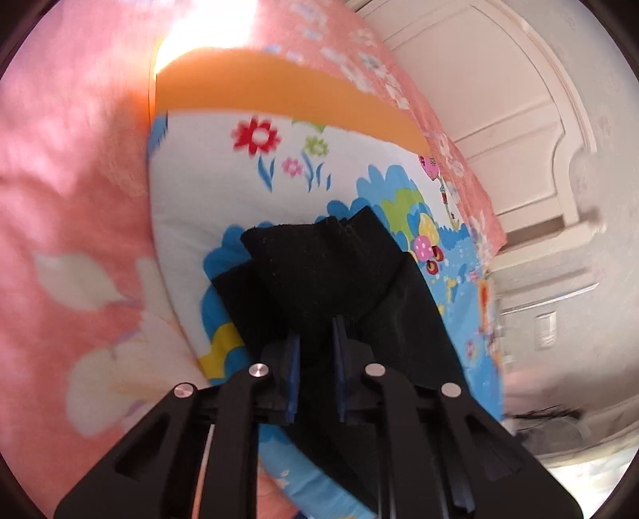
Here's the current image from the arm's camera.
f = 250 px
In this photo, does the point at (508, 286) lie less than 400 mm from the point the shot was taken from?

No

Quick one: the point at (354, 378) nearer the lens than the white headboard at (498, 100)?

Yes

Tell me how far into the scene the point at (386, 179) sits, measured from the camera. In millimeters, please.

300

